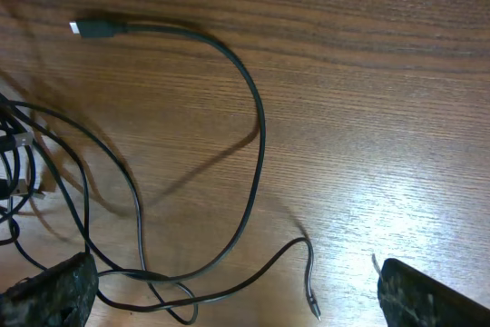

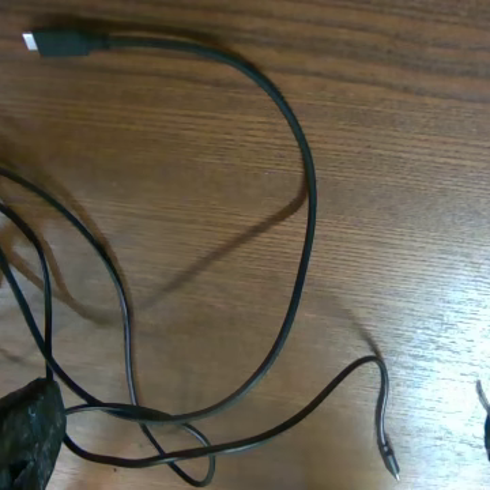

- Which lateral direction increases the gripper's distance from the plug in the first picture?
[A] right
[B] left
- A
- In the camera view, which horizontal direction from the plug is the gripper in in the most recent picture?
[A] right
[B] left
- A
